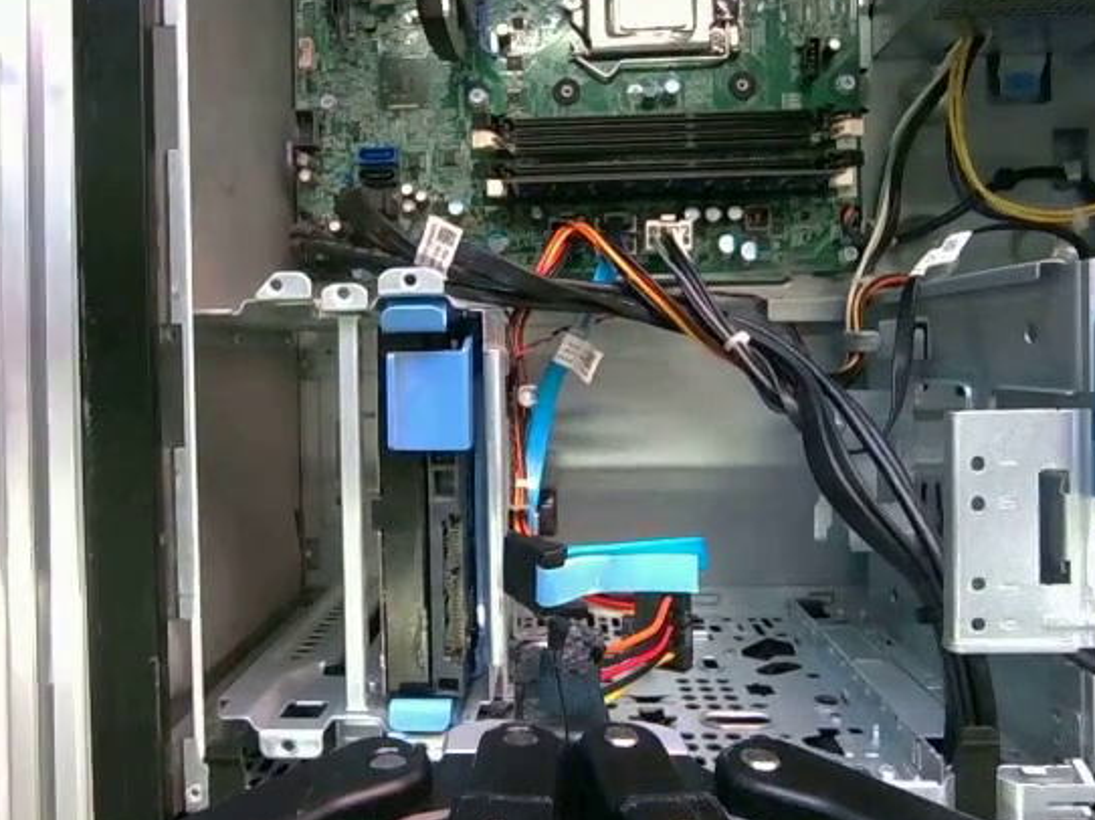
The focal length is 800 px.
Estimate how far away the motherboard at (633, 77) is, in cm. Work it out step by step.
Actual span ~ 24.4 cm
Opposite edges: (295, 77), (861, 77)
Span in pixels = 861 - 295 = 566 px
Distance = focal length * actual span / span in pixels = 800 * 24.4 / 566 = 34.5 cm
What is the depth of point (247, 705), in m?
0.225
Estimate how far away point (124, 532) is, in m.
0.199
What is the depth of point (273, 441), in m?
0.327
